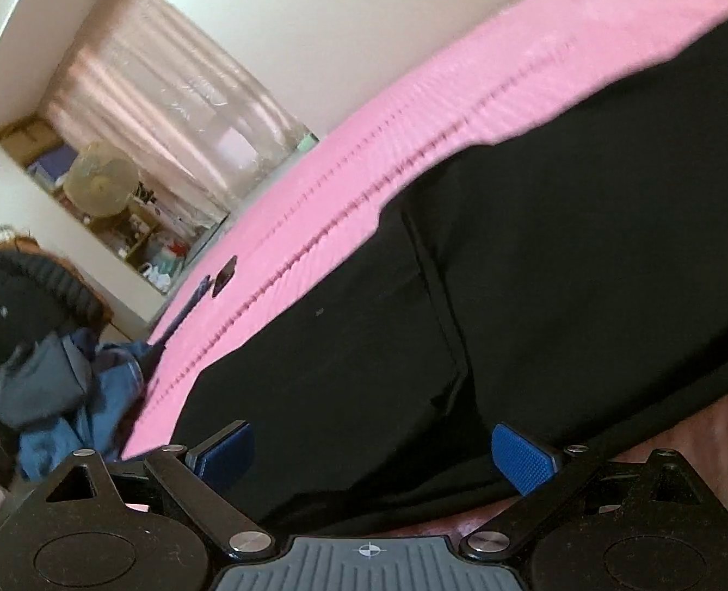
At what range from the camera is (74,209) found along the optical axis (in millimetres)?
2136

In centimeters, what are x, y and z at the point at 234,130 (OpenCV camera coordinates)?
(-75.2, -97.1, 217.7)

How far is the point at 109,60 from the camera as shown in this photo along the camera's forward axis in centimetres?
188.5

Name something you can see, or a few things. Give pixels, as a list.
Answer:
- garment (560,277)

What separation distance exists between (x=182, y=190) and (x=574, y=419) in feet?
8.81

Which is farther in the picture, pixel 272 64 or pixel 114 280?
pixel 114 280

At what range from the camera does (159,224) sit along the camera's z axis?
2.50 m

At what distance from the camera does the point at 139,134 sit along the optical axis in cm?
220.4

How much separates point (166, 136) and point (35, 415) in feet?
6.84

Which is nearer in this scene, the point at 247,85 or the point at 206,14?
the point at 206,14

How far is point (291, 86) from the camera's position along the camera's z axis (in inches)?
55.43

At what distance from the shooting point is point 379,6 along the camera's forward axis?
3.988 feet

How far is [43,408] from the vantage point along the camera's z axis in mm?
663

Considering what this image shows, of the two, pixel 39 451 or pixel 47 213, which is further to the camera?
pixel 47 213

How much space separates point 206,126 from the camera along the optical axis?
2.18 meters

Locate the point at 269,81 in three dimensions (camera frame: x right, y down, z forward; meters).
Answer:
(-0.359, -0.826, 1.394)

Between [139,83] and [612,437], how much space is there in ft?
9.01

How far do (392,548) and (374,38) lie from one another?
5.207 ft
